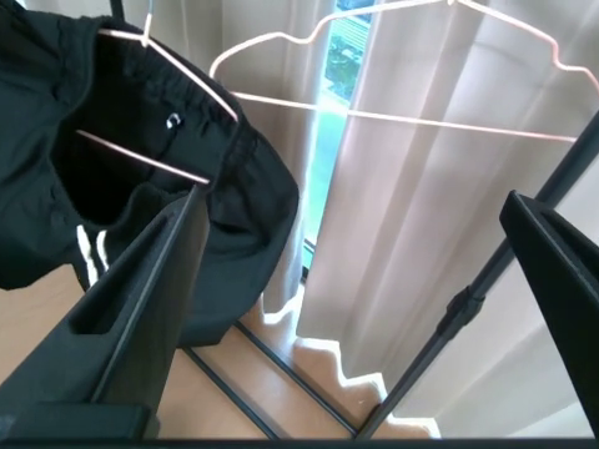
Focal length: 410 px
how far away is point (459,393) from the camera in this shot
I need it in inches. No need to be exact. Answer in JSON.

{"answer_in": 40}

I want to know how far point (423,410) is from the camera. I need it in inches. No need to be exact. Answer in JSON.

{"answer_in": 44}

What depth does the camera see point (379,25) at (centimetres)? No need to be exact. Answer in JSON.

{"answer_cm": 58}

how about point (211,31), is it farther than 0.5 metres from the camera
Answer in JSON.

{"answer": true}

